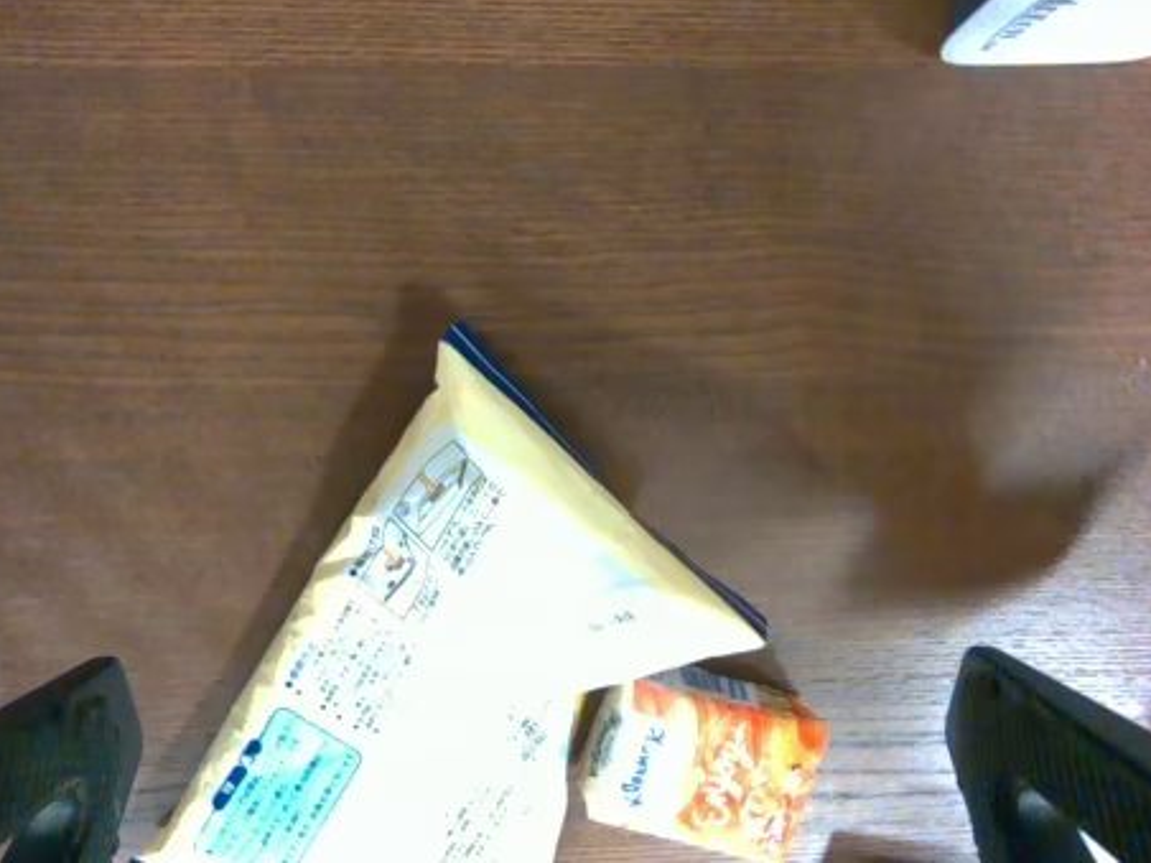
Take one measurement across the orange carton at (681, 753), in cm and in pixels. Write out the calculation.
Real span ~ 7.9 cm
Opposite edges: (591, 729), (812, 790)
Span in pixels = sqrt((812 - 591)**2 + (790 - 729)**2) = 229 px
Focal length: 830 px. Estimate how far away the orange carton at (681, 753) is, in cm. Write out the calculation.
Depth = focal length * real span / span in pixels = 830 * 7.9 / 229 = 28.6 cm
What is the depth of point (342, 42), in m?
0.268
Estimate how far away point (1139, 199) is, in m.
0.295
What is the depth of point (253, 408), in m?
0.280
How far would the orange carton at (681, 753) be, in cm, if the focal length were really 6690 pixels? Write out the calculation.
Depth = focal length * real span / span in pixels = 6690 * 7.9 / 229 = 230.8 cm
